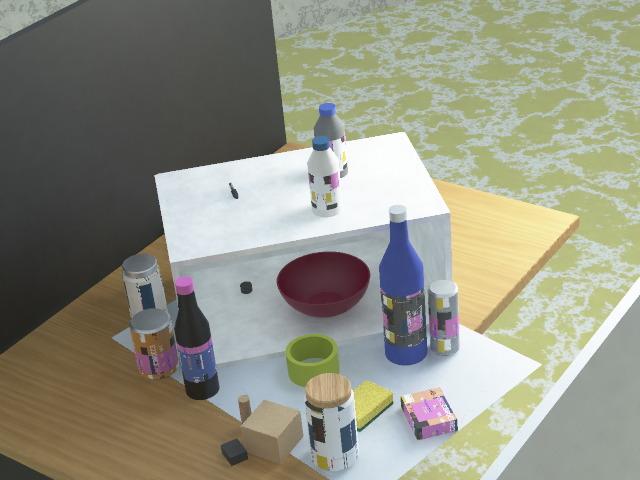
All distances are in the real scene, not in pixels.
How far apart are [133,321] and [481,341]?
2.042 feet

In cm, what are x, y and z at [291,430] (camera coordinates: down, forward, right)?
(31.0, 202.2, -4.6)

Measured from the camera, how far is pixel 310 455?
6.648ft

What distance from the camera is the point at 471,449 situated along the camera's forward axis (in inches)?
130.69

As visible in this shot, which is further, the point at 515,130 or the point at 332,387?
the point at 515,130

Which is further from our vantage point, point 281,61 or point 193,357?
point 281,61

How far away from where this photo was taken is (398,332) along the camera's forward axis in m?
2.164

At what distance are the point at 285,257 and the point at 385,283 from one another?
0.426m

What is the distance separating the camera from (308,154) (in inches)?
93.74

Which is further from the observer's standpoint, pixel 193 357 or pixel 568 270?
pixel 568 270

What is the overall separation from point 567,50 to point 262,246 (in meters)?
3.538

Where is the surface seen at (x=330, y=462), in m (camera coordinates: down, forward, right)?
(0.353, 1.974, 0.017)

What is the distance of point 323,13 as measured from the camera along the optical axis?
578.6 centimetres

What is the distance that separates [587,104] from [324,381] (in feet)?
10.635

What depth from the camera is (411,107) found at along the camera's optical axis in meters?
5.032

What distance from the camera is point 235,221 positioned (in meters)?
2.197

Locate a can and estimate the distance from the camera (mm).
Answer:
[154,343], 2180 mm

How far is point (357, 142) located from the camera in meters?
2.405
